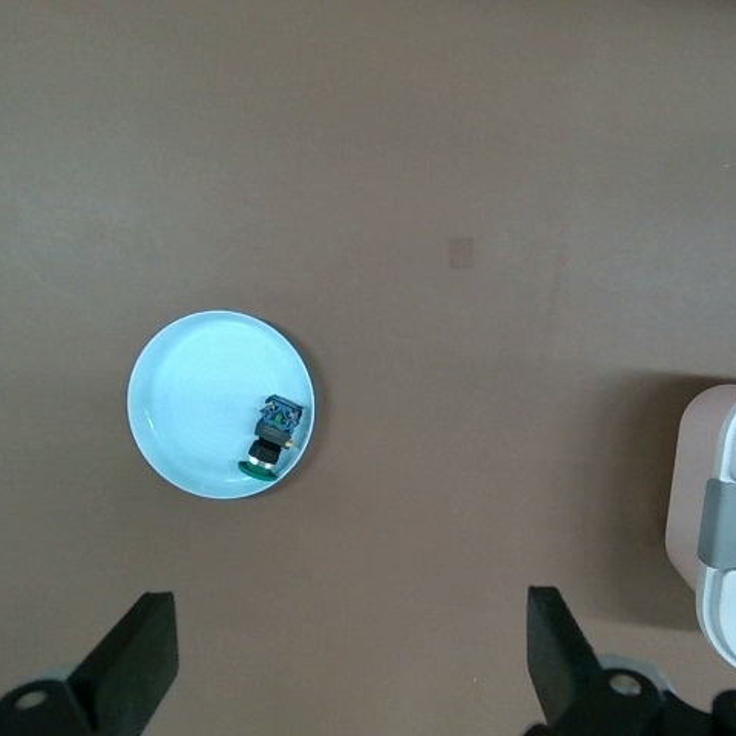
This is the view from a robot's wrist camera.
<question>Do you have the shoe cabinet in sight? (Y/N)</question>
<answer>N</answer>
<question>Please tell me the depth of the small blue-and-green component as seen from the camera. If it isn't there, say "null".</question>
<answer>I'd say 56.6 centimetres.</answer>
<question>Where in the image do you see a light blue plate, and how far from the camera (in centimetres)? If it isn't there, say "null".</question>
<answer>(189, 400), 59.7 centimetres</answer>
